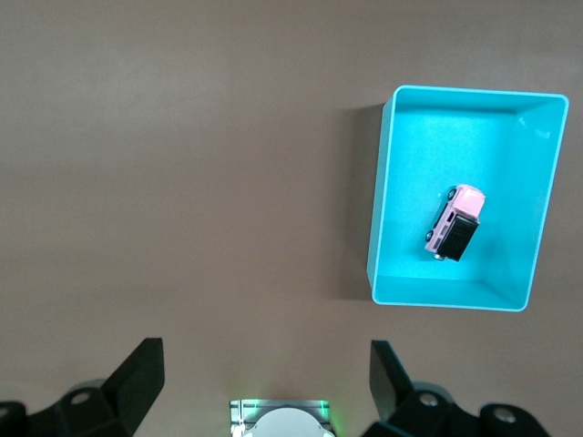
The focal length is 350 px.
The surface at (481, 231) sits 59.9 cm from the camera.
Looking through the camera, the surface at (403, 202) is about 60.1 cm away.
In this image, the depth of the jeep at (453, 223) is roughly 55.5 cm.
The segment joining the jeep at (453, 223) and the surface at (397, 58) has a length of 27.7 cm.
In camera coordinates, the bin at (381, 200) has a depth of 51.9 cm.
As the crow flies, the bin at (381, 200) to the surface at (403, 202) is 10.0 cm.
